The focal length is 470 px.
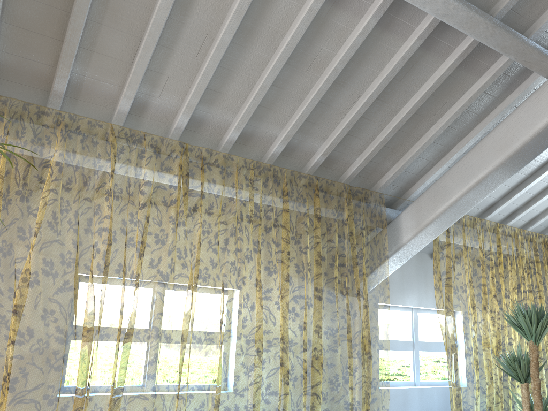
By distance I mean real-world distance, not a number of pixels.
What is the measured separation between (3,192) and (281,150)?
6954 mm

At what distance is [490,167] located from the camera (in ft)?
12.9

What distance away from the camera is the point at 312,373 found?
38.7ft

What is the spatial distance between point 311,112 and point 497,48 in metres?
1.39

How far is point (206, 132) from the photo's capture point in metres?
3.75

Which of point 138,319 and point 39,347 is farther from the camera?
point 138,319

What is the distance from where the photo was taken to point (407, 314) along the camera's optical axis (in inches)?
232

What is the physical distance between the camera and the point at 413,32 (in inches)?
133

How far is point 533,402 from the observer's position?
3.84 metres

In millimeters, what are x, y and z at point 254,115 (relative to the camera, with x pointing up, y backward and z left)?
(700, -3708, 153)

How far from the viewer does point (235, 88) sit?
3.47 metres

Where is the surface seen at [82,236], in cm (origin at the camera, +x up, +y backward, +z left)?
(-58, -887, 359)

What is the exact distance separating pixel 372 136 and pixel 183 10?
1.98 m

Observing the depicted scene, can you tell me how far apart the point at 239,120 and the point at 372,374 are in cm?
722

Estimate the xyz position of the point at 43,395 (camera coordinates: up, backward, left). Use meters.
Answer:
(-3.03, -7.58, 3.69)

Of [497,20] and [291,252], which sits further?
[291,252]

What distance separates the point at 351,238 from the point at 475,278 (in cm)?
415

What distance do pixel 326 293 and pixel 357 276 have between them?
4.45m

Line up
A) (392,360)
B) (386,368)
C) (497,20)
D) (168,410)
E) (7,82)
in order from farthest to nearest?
(386,368)
(168,410)
(392,360)
(497,20)
(7,82)

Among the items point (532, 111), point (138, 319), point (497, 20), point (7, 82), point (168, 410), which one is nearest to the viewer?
point (7, 82)

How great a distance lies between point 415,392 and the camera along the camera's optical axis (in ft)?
18.0

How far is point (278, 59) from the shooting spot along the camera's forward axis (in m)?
3.27

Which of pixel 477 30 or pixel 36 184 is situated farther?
pixel 36 184
